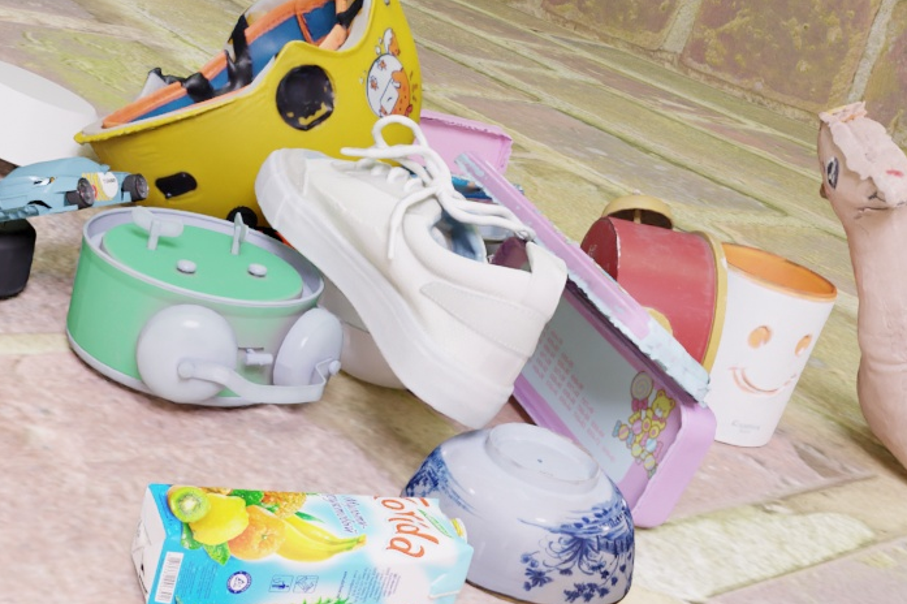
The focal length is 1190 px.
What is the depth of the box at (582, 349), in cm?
63.5
